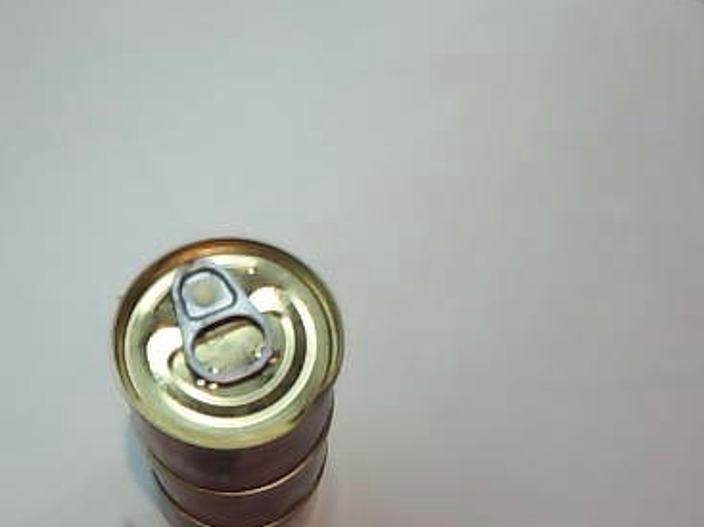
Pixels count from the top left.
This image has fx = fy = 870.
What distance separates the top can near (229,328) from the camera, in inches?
Somewhere near 7.9 inches.
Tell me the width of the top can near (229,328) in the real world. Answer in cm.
My estimate is 5.2 centimeters.
